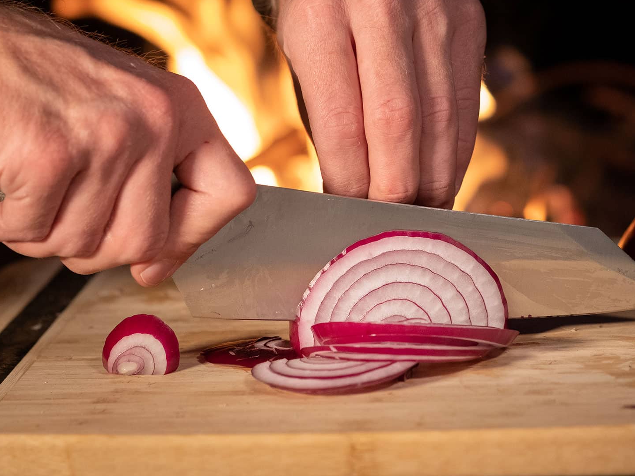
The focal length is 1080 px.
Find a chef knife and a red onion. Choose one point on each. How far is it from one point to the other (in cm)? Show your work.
Chef knife: pixel (331, 223), depth ≈ 41.3 cm
Red onion: pixel (401, 285), depth ≈ 39.8 cm
Gap in the image plane ≈ 3.3 cm
Depth gap = 41.3 - 39.8 = 1.5 cm
Straight-line distance = sqrt(gap in the image plane^2 + depth gap^2) = sqrt(3.3^2 + 1.5^2) = 3.6 cm
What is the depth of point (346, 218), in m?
0.412
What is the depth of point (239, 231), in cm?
41.5
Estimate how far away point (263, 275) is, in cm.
41.8
